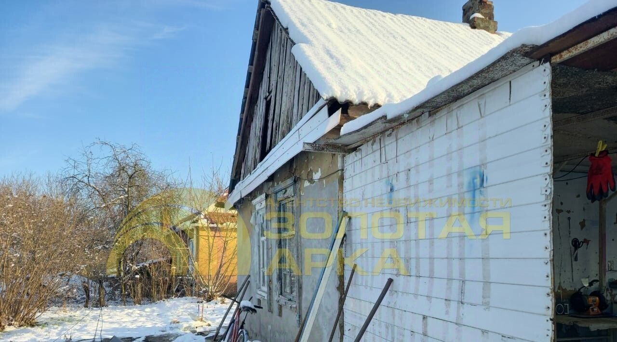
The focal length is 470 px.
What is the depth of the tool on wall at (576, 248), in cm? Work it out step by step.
Endpoints: (576, 238), (576, 261)
True size ≈ 28.0 cm
Size in the image = 261 − 238 = 23 px
Distance from the camera = focal length × true size ÷ size in the image = 470 × 28.0 ÷ 23 = 572.2 cm
